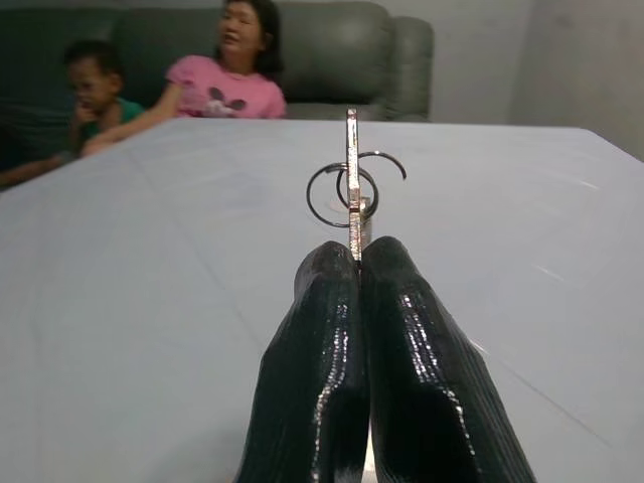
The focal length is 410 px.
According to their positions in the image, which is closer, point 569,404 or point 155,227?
point 569,404

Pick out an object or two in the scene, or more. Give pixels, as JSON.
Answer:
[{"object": "keys", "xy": [351, 190]}]

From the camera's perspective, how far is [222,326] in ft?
0.771

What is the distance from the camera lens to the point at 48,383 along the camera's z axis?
0.198 metres

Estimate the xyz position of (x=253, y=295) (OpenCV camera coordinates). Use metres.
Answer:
(-0.044, 0.037, 0.261)

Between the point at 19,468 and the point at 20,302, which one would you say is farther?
the point at 20,302

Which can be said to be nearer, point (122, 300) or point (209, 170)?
point (122, 300)

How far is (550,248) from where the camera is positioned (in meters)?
0.313

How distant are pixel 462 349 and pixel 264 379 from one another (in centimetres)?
3.2

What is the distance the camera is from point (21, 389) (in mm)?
195

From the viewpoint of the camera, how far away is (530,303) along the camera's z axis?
251 millimetres

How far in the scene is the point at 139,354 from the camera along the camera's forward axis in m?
0.215

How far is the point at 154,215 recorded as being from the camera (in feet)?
1.208

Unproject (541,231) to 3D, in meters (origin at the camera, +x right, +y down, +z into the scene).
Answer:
(0.184, -0.004, 0.337)

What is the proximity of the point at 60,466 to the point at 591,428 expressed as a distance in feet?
0.720

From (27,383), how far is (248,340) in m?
0.108

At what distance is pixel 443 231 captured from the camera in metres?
0.336

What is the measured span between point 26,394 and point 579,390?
0.263 m
